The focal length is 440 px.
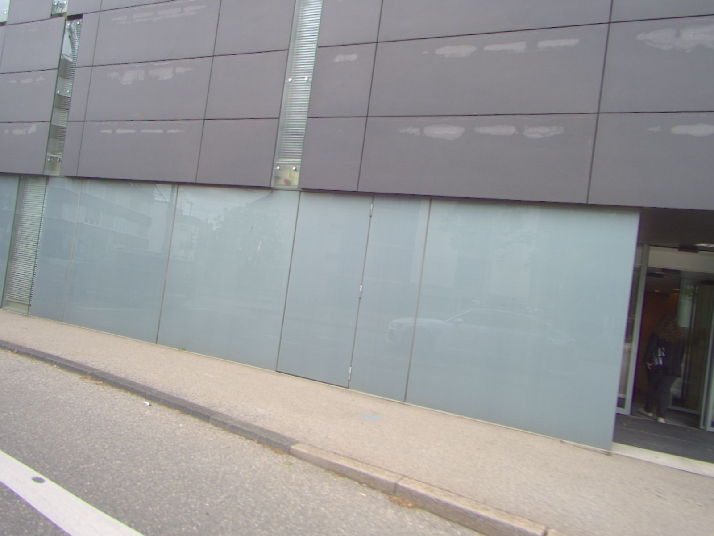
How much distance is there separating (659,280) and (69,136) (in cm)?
1297

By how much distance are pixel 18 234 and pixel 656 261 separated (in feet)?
41.7

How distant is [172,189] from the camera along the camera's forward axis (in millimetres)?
7891

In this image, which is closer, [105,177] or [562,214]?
[562,214]

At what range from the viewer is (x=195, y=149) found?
299 inches

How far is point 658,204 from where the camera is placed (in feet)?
16.6

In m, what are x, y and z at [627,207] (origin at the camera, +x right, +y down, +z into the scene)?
(3.19, -0.68, 5.27)

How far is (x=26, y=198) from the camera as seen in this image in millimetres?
9483

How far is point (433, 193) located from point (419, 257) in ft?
2.81

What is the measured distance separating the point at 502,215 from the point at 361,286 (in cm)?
213

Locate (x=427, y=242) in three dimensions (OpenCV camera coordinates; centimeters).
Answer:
(97, -34, 613)

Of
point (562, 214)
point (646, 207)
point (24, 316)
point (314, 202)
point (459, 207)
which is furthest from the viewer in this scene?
point (24, 316)

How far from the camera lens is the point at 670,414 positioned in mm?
7488

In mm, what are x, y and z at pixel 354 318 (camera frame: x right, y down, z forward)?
(-35, 709, 6402)

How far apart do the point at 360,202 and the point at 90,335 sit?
17.8 feet

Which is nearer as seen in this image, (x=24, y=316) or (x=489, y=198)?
(x=489, y=198)

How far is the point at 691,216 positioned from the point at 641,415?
392cm

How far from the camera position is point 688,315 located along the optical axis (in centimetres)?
954

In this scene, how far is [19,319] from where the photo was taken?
8507mm

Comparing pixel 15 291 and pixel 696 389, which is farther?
pixel 15 291

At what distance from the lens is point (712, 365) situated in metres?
7.07

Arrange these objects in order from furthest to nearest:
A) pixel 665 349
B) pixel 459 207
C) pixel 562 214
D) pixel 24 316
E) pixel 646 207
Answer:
pixel 24 316, pixel 665 349, pixel 459 207, pixel 562 214, pixel 646 207

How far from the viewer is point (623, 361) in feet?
16.9
